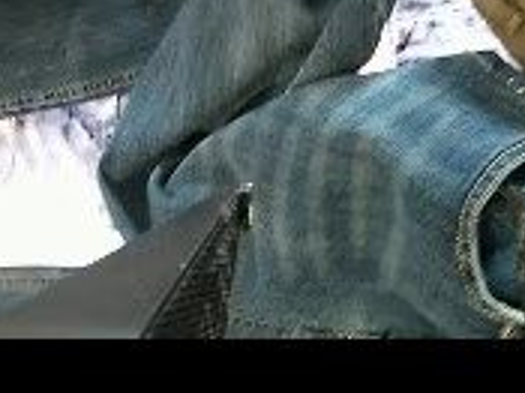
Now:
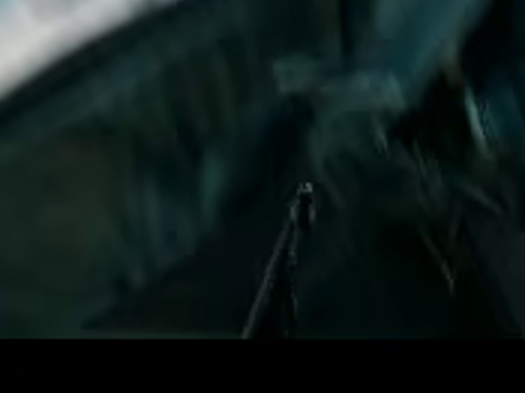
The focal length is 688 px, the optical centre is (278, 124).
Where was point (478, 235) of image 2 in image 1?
on the gripper
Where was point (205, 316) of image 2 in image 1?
on the gripper
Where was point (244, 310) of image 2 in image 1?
on the gripper
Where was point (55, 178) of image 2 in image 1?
out of view
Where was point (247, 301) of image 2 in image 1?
on the gripper
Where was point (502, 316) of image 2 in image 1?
on the gripper
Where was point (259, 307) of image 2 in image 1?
on the gripper
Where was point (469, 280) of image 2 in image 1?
on the gripper
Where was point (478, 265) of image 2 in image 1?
on the gripper
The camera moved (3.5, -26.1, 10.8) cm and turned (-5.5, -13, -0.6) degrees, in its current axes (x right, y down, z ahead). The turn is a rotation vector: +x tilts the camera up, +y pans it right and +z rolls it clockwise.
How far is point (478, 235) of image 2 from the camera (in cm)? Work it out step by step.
Same point in image 1: it moves with the camera, so can't triangulate
Depth ≈ 13.3 cm
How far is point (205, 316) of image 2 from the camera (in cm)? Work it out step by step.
Same point in image 1: it moves with the camera, so can't triangulate
Depth ≈ 10.3 cm
